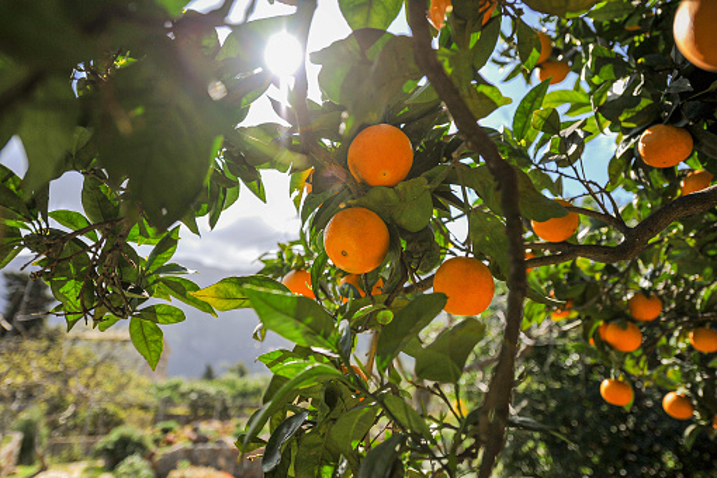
How long is the dark green leaf at x=235, y=291 physically? Round it. Spell it out. Five inches.
Hey, how wide's the orange at x=356, y=241? Round it. Spell it out. Three inches.
With the gripper opened to 0.8 inches, will the dark green leaf at x=235, y=291 fit between the fingers? Yes or no? No.
